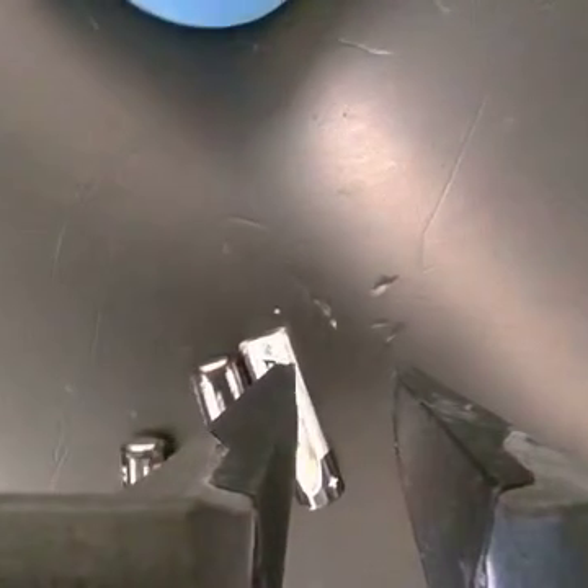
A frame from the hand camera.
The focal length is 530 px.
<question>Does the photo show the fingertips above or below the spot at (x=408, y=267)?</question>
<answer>In the photo, the fingertips are below the spot at (x=408, y=267).</answer>
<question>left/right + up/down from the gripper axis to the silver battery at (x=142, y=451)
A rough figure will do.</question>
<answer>Move the gripper 5 cm to the left and 4 cm down.</answer>
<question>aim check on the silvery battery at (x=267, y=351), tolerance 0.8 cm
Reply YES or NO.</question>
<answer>NO</answer>
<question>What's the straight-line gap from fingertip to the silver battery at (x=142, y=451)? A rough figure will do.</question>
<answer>I'd put it at 7 cm.</answer>
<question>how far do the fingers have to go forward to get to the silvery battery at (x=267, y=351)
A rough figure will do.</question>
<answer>I'd say 4 cm.</answer>
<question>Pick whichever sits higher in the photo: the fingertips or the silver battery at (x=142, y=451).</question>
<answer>In the photo, the fingertips appear higher than the silver battery at (x=142, y=451).</answer>
